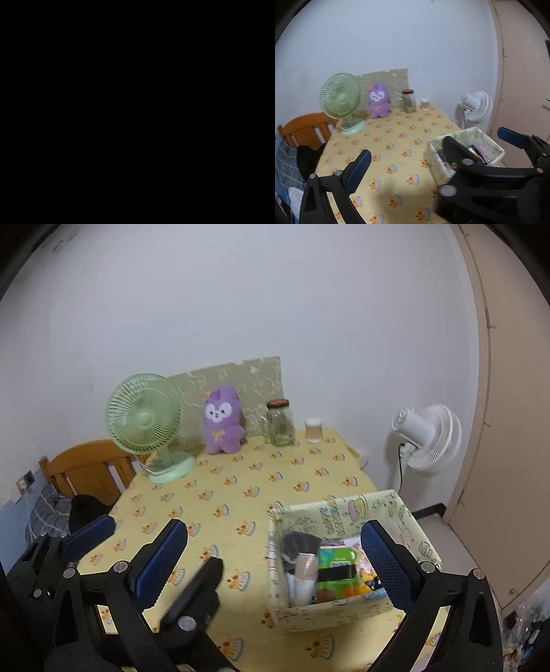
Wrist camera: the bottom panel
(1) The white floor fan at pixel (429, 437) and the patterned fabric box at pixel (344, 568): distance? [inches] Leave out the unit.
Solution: 25.6
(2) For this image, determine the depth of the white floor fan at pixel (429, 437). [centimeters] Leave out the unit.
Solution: 60.6
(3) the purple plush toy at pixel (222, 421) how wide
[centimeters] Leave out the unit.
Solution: 12.5
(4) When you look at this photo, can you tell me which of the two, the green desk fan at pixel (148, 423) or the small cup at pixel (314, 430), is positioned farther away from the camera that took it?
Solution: small cup
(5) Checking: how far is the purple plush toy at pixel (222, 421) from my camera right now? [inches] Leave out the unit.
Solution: 25.5
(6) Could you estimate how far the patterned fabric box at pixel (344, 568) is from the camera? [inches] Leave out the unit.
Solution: 8.7
